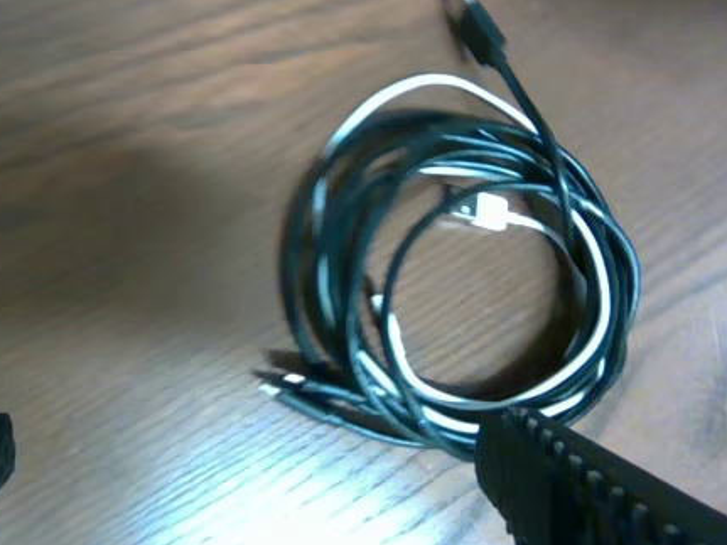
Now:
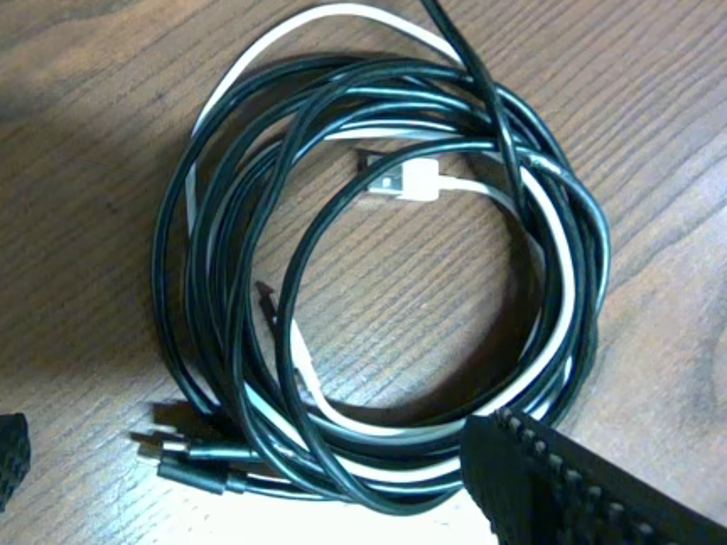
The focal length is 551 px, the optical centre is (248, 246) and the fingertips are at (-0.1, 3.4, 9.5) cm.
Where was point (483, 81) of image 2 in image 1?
[549, 143]
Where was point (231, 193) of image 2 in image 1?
[351, 201]
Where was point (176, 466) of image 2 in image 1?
[292, 395]
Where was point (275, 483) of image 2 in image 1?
[367, 423]
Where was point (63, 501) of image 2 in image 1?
[201, 413]
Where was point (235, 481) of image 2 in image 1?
[334, 416]
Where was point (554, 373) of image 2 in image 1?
[590, 369]
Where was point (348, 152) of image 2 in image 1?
[436, 184]
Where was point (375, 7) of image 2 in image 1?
[468, 81]
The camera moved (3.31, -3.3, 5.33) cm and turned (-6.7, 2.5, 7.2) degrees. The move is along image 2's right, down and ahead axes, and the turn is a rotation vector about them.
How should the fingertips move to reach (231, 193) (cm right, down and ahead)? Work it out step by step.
In image 1: (351, 201)
Lens distortion: small
Without the rotation = (351, 201) rotated by (6.7, -2.5, -7.2) degrees = (317, 125)
Shift in x = 317 - 231 = 86 px
Pixels from centre = 317 - 248 = 69 px
Depth = (focal length * move right - pixels from centre * move ahead) / shift = (551 * 3.31 - 69 * 5.33) / 86 = (1823.81 - 367.77) / 86 = 1456.04 / 86 = 16.9 cm
Right of the camera = (x - centre x) * depth / focal length = (231 - 248) * 16.9 / 551 = -0.5 cm
Down from the camera = (y - centre y) * depth / focal length = (193 - 246) * 16.9 / 551 = -1.6 cm
From the fingertips = (right, down, depth) - fingertips = (-0.5, -1.6, 16.9) - (-0.1, 3.4, 9.5) = (-0.4, -5.0, 7.4) cm
Is that point where the fingertips would close? no
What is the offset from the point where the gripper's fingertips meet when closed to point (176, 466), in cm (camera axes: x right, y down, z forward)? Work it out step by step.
In image 1: (292, 395)
Lens distortion: small
Without the rotation = (292, 395) rotated by (6.7, -2.5, -7.2) degrees = (281, 323)
Shift in y = 323 - 466 = -143 px
Pixels from centre = 323 - 246 = 77 px
Depth = (focal length * move down - pixels from centre * move ahead) / shift = (551 * (-3.3) - 77 * 5.33) / (-143) = (-1818.3 - 410.41) / (-143) = -2228.71 / (-143) = 15.6 cm
Right of the camera = (x - centre x) * depth / focal length = (176 - 248) * 15.6 / 551 = -2.0 cm
Down from the camera = (y - centre y) * depth / focal length = (466 - 246) * 15.6 / 551 = 6.2 cm
From the fingertips = (right, down, depth) - fingertips = (-2.0, 6.2, 15.6) - (-0.1, 3.4, 9.5) = (-1.9, 2.8, 6.1) cm
Is that point where the fingertips would close? no
